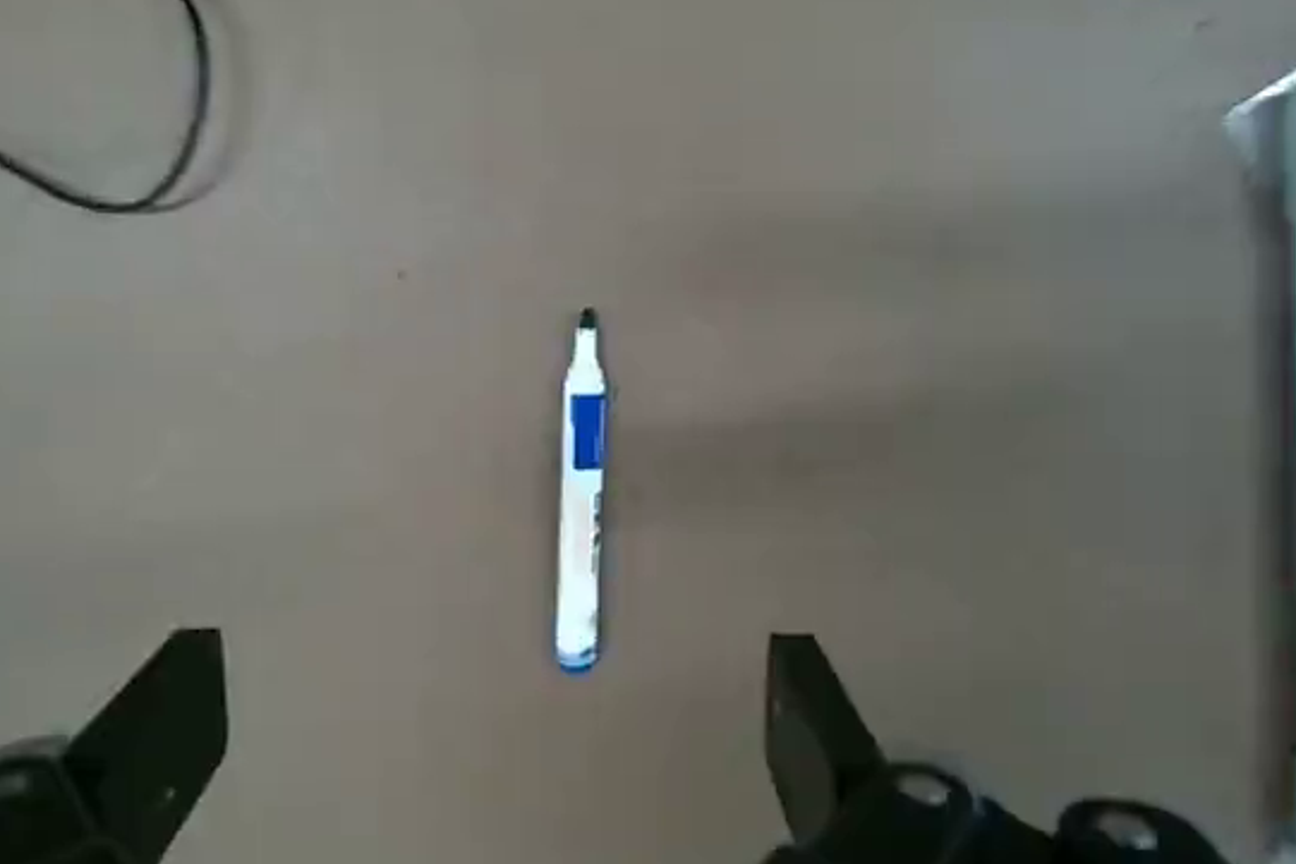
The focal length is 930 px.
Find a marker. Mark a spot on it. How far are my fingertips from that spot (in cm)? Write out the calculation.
Where the fingertips would meet: pixel (501, 647), depth ≈ 15.6 cm
Marker: pixel (585, 398), depth ≈ 34.1 cm
Ahead = object depth - fingertip depth = 34.1 - 15.6 = 18.5 cm
Right of the fingertips ≈ 2.1 cm
Down from the fingertips ≈ -3.1 cm
Straight-line distance = √(ahead² + right² + down²) = √(18.5² + 2.1² + (-3.1)²) = 18.9 cm
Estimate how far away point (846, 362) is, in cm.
34.3
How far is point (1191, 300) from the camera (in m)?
0.34
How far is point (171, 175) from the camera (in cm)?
34.6
